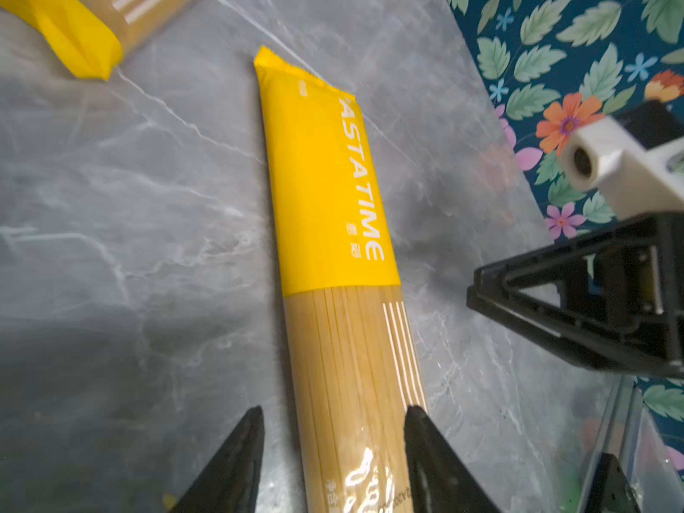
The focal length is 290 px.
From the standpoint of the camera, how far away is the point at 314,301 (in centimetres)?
14.8

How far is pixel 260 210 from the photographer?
0.566 ft

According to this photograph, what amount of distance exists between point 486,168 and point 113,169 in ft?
1.315

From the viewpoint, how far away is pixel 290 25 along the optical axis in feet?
0.792

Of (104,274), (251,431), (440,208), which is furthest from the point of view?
(440,208)

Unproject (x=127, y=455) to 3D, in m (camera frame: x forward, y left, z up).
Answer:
(0.108, 0.083, -0.072)

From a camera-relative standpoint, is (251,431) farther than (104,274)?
No

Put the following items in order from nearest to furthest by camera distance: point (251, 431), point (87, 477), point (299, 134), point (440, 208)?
point (251, 431) < point (87, 477) < point (299, 134) < point (440, 208)

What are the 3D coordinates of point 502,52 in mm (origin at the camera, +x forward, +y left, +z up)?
(520, -286, 340)

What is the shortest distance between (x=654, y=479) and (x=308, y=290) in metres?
0.557

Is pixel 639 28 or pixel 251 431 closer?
pixel 251 431

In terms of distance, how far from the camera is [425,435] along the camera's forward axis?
75 mm

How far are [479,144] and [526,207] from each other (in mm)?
119

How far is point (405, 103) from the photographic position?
1.030ft

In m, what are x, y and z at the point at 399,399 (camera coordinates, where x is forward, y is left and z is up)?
(0.148, -0.029, -0.069)

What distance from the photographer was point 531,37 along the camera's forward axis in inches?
19.13

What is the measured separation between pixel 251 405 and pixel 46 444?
0.072m

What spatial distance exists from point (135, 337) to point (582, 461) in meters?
0.426

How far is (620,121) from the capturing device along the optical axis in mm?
174

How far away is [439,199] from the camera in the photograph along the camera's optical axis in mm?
296

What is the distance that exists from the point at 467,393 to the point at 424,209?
6.03 inches

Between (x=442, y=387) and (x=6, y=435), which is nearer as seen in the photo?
(x=6, y=435)

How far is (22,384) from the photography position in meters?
0.098
